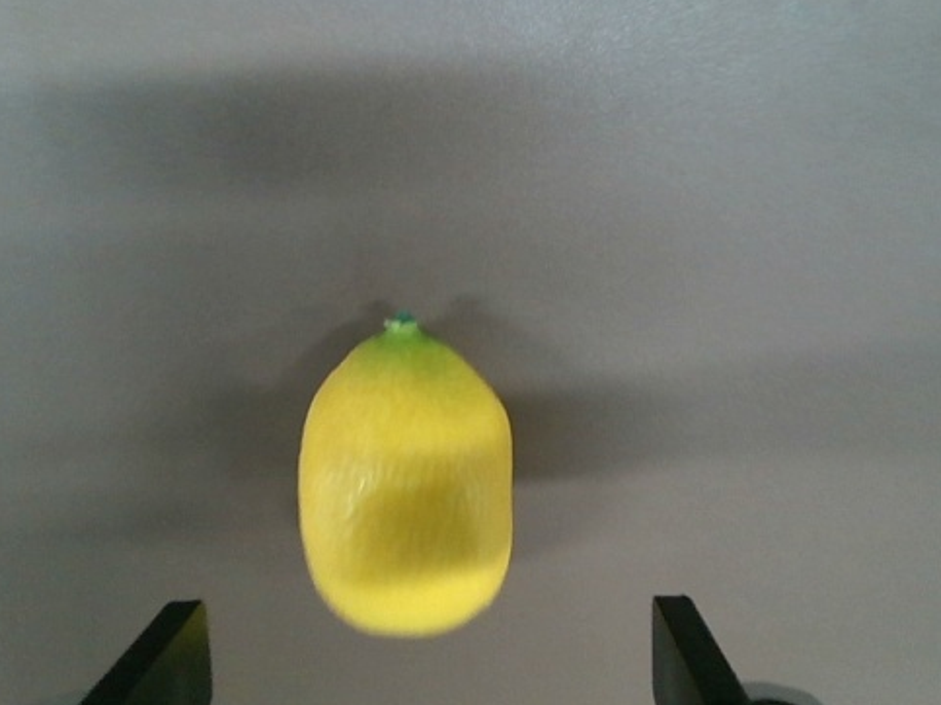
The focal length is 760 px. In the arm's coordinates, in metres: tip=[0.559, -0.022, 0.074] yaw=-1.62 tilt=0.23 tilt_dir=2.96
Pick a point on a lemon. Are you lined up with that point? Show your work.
Lemon: at (404, 487)
Going straight down, the gripper lands at: (445, 504)
Gap right in the picture ~ -0.010 m
Gap up in the picture ~ 0.006 m
Picture right, in the arm's axes = (cos(yaw), sin(yaw)) = (cos(-1.62), sin(-1.62)) = (-0.049, -0.999)
Picture up, in the arm's axes = (-sin(yaw), cos(yaw)) = (0.999, -0.049)
Move = gap right * picture right + gap up * picture up = -0.010 * (-0.049, -0.999) + 0.006 * (0.999, -0.049) = (0.006, 0.010) m
Goal = tip + move = (0.559, -0.022) + (0.006, 0.010) = (0.565, -0.012) m
Distance to move = sqrt(0.006**2 + 0.010**2) = 0.012 m
Lined up (within 0.02 m)? 0.012 < 0.02, so yes
